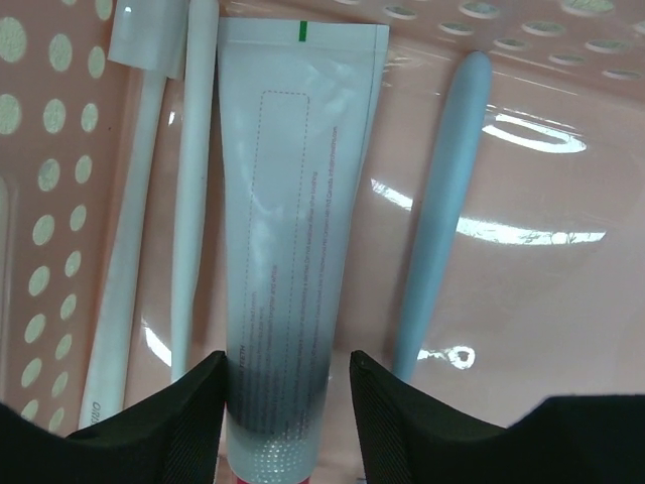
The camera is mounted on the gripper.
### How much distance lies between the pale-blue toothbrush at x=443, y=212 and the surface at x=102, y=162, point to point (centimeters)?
It comes to 10.4 cm.

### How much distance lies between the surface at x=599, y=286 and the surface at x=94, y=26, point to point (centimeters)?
It comes to 17.4 cm.

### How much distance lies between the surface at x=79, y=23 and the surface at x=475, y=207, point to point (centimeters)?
It comes to 12.4 cm.

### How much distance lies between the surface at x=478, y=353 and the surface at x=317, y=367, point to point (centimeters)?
It comes to 6.5 cm.

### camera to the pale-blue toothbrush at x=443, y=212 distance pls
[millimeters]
Estimated at 137 mm.

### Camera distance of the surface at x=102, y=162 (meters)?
0.126 m or so.

